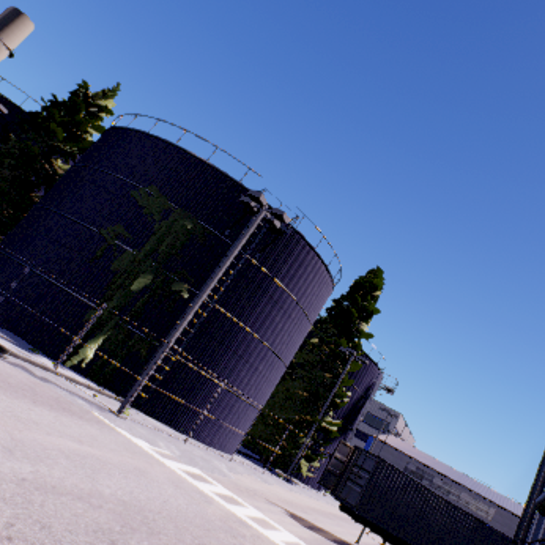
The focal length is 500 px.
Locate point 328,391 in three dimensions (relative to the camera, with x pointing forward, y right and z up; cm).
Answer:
(3974, 463, -922)

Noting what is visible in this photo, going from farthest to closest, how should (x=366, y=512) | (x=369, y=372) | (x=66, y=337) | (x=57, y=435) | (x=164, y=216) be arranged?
1. (x=369, y=372)
2. (x=164, y=216)
3. (x=66, y=337)
4. (x=366, y=512)
5. (x=57, y=435)

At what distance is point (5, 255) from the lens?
28731 millimetres

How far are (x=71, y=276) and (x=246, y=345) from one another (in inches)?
366

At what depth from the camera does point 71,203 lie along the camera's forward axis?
94.2 ft

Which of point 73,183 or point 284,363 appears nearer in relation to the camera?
point 73,183

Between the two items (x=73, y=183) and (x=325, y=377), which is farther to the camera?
(x=325, y=377)

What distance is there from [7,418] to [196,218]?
659 inches

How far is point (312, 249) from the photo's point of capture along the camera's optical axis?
30346 millimetres

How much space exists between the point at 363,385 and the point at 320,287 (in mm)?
18709

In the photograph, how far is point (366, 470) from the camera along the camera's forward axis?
22.3m

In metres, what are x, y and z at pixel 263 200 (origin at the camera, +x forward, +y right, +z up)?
(21.79, -0.22, 3.10)

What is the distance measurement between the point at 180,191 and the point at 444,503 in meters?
20.4

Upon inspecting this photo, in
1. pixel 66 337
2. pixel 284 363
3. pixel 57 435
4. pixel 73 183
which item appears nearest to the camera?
pixel 57 435

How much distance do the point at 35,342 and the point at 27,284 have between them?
308cm

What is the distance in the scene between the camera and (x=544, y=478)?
41.5 m

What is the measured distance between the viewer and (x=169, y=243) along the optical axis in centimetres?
2678

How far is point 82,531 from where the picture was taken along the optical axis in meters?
7.90

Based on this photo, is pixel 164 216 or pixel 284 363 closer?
pixel 164 216

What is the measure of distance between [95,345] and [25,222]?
9.91 m

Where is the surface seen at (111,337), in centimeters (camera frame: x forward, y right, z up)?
(2562, -729, -299)

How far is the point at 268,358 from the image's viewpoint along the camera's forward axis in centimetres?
3018

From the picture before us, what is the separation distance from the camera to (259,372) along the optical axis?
2992cm
